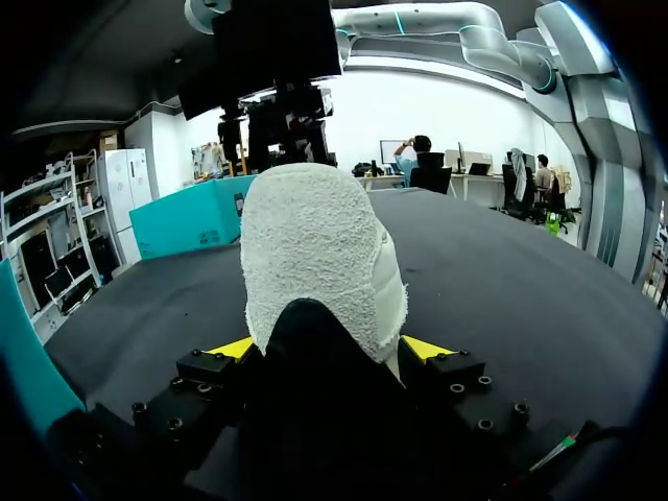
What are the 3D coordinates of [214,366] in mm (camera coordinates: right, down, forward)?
(-41, 39, 62)

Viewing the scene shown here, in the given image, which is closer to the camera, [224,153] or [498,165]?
[224,153]

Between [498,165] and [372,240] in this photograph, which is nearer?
[372,240]

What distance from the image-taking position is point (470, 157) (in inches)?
110.21

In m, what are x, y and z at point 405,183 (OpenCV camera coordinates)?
(0.817, -0.810, 2.267)

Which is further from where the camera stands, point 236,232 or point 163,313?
point 236,232

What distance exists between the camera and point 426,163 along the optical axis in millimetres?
1893

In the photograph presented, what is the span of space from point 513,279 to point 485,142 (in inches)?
158.71

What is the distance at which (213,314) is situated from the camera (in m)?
0.193

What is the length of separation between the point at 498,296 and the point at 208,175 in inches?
147.99

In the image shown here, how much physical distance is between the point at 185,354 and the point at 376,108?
11.313ft

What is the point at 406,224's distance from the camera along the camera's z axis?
0.403m

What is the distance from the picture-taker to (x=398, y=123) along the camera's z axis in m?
2.727

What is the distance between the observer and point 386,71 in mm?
2411

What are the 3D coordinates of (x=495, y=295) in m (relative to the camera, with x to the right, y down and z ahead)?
(0.153, 0.037, 0.163)

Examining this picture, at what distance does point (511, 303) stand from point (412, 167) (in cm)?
222.2

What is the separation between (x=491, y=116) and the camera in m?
2.512

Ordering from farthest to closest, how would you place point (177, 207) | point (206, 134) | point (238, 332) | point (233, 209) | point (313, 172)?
point (206, 134) > point (233, 209) > point (177, 207) > point (238, 332) > point (313, 172)

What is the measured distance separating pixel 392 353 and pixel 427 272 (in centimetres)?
15.2

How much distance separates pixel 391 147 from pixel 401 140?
20.3cm

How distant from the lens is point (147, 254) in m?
0.424

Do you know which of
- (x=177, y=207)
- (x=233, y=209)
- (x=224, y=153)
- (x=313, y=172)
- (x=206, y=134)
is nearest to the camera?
(x=313, y=172)

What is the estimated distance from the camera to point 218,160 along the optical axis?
290.5 centimetres
